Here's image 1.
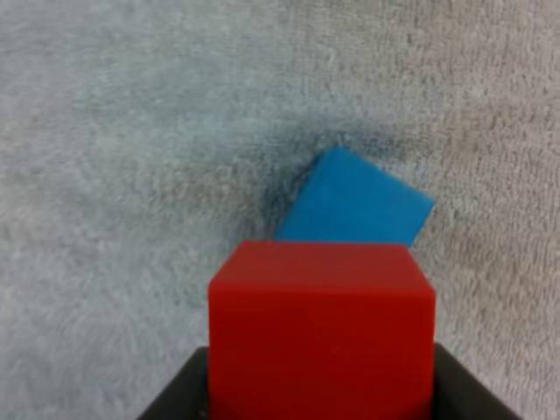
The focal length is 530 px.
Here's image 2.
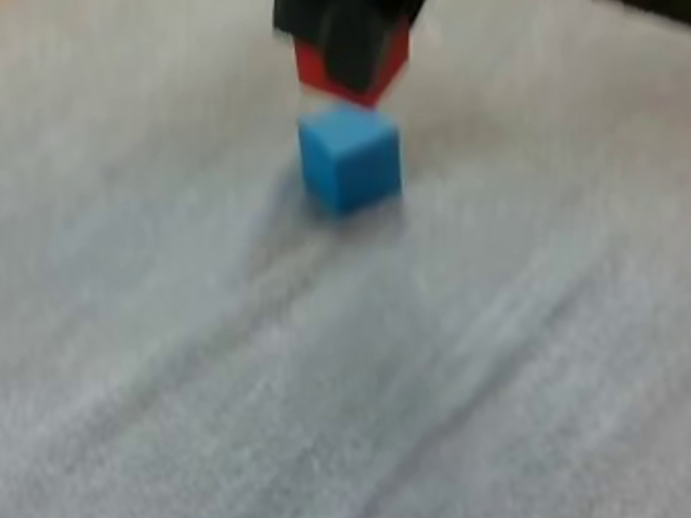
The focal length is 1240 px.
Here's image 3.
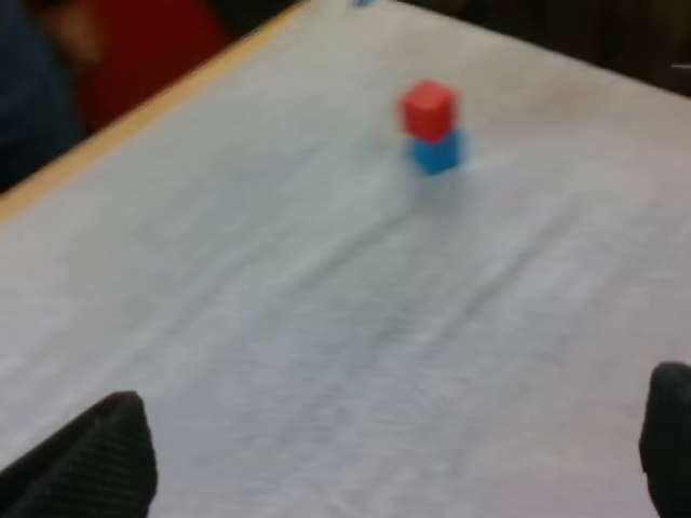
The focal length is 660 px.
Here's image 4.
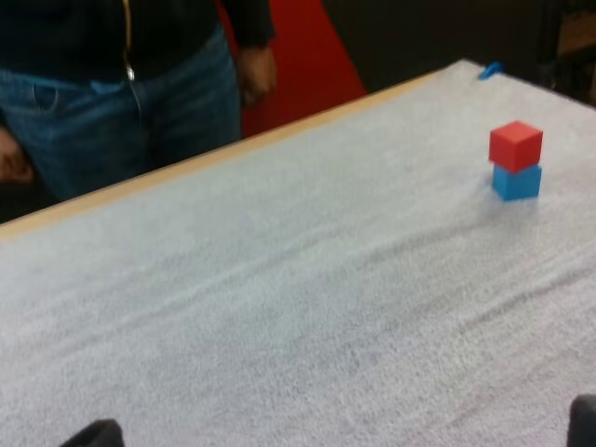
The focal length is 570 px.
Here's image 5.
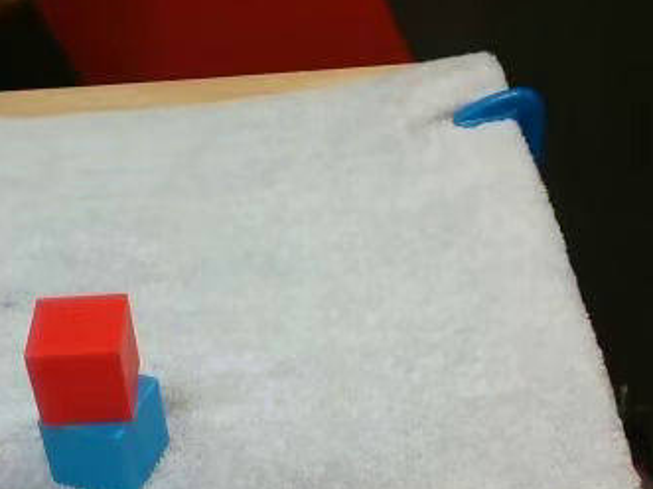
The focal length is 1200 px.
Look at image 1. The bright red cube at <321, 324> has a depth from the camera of 3 in.
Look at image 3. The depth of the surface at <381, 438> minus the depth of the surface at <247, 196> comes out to -7 in.
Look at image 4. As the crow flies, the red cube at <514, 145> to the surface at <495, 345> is 9 in.
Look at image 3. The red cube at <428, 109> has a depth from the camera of 22 in.
